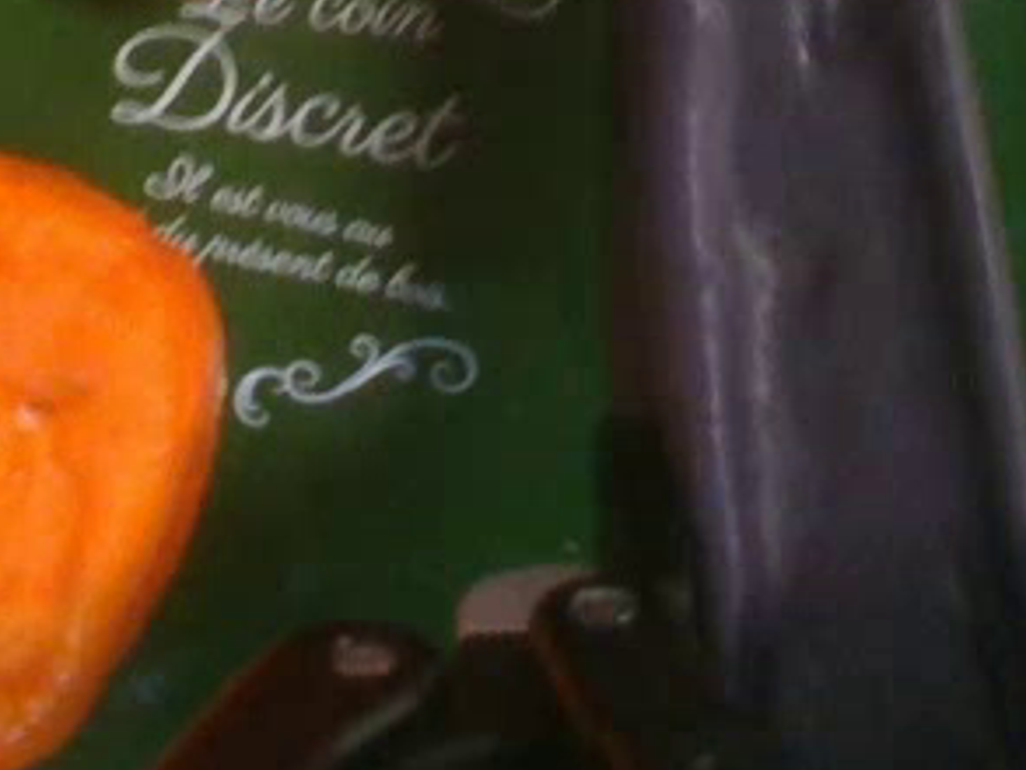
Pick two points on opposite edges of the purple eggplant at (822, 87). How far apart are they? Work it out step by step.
Real span ≈ 2.8 cm
Endpoints: (624, 111), (965, 71)
Apparent span = sqrt((965 - 624)^2 + (111 - 71)^2) = 343 px
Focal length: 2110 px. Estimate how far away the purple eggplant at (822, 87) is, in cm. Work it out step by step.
Distance from the camera = focal length * real span / apparent span = 2110 * 2.8 / 343 = 17.2 cm
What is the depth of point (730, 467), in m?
0.160
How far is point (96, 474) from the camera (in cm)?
18.9
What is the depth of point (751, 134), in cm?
16.8
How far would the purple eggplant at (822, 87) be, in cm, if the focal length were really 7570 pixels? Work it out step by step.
Distance from the camera = focal length * real span / apparent span = 7570 * 2.8 / 343 = 61.8 cm
